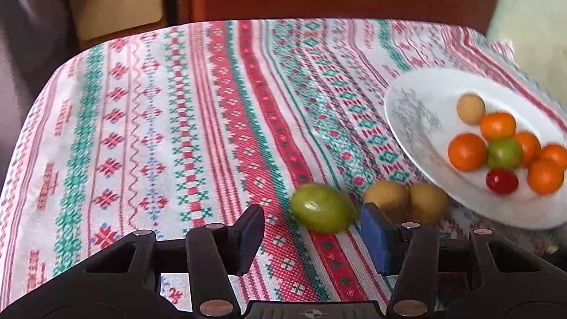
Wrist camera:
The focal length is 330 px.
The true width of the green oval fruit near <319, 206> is four centimetres.
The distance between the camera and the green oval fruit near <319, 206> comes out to seventeen centimetres.
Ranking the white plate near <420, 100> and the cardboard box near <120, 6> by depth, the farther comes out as the cardboard box.
